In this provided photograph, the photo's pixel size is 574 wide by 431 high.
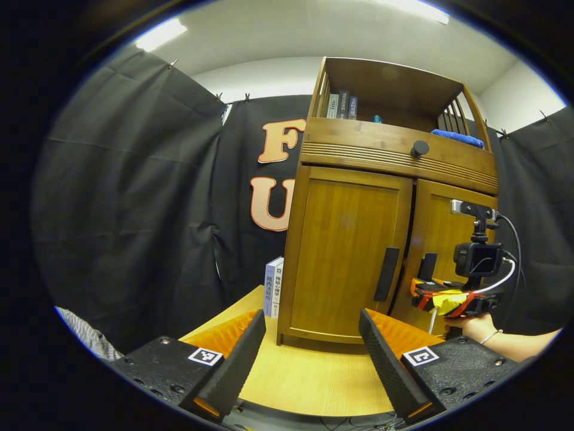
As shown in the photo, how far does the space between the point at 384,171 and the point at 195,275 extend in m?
1.202

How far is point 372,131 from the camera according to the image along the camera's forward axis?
1.275 ft

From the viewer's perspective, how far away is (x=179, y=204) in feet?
3.335

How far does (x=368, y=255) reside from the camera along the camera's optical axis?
40.3 centimetres

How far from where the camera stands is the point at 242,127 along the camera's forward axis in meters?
1.210

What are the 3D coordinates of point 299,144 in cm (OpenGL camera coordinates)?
(6.3, 48.7, -108.7)

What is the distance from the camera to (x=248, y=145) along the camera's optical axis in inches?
46.60

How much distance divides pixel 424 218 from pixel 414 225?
3.3 cm

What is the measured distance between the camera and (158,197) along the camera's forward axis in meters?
0.888

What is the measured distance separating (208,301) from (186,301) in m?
0.165

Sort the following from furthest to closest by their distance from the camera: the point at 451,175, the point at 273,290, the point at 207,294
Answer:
the point at 207,294 > the point at 273,290 > the point at 451,175

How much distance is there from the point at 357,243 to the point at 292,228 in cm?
15.7

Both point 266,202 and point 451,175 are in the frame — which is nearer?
point 451,175

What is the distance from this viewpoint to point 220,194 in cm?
120.1

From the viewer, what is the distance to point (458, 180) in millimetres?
322

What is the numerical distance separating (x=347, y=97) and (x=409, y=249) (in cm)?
66.9

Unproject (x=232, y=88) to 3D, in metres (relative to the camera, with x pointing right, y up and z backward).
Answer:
(-0.555, 1.296, -1.341)

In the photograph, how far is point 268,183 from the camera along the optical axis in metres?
1.137

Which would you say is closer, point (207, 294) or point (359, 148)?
point (359, 148)

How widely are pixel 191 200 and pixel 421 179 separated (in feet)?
3.826

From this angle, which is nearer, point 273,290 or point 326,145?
point 326,145

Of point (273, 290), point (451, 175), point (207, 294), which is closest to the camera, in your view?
point (451, 175)

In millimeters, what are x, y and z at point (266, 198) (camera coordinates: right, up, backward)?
(-122, 115, -1141)
